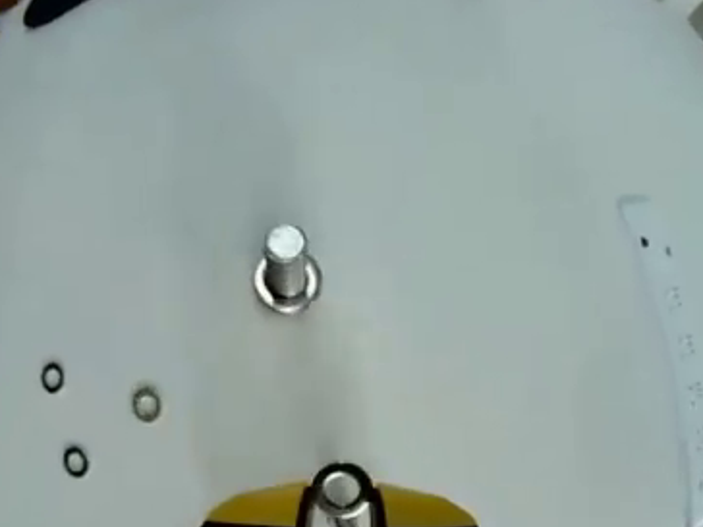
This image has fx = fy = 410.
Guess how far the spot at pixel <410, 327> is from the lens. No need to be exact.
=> Its depth is about 23 cm.
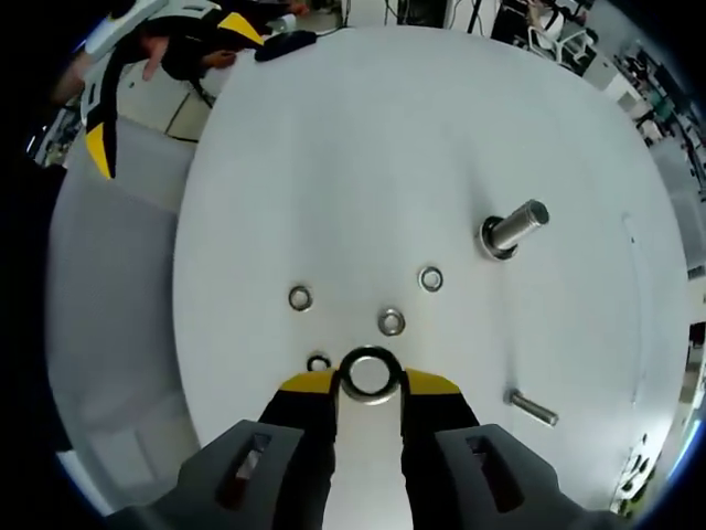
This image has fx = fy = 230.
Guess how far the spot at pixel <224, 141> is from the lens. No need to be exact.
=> Its depth is about 21 cm.
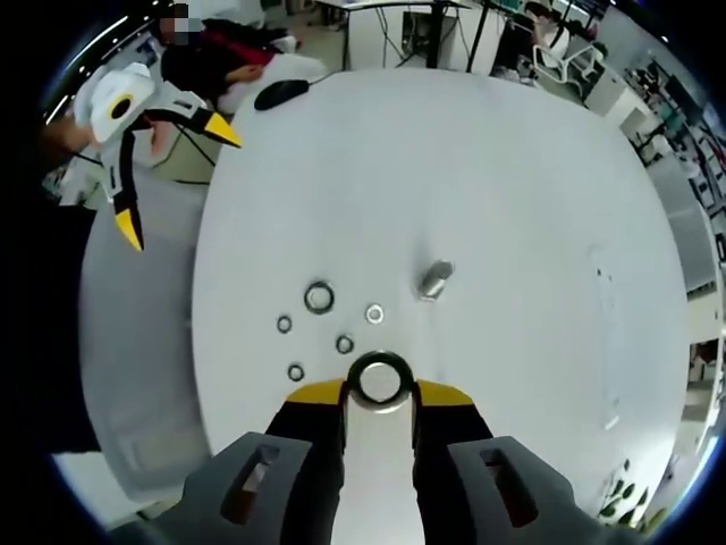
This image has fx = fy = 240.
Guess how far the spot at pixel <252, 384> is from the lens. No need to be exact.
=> Its depth is about 23 cm.
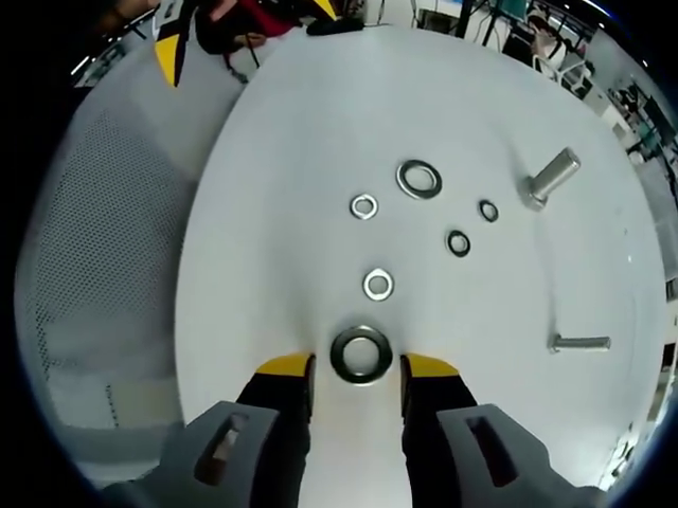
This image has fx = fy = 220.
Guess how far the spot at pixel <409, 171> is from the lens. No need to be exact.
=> Its depth is about 15 cm.
